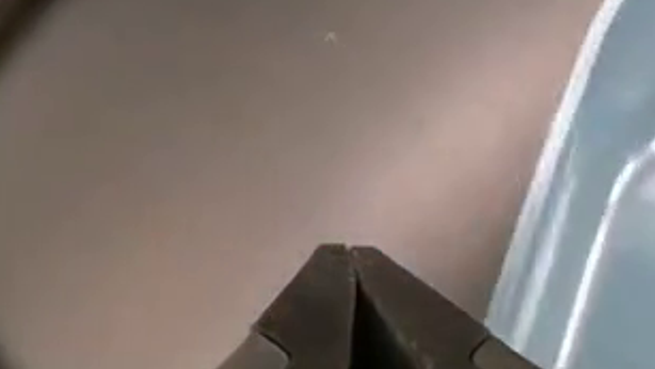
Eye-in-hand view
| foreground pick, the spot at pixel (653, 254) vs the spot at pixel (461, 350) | spot at pixel (461, 350) |
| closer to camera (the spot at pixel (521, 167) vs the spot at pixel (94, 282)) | spot at pixel (521, 167) |
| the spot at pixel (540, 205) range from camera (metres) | 0.239 |
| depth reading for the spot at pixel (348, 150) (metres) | 0.274 |
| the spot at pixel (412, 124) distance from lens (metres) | 0.268 |
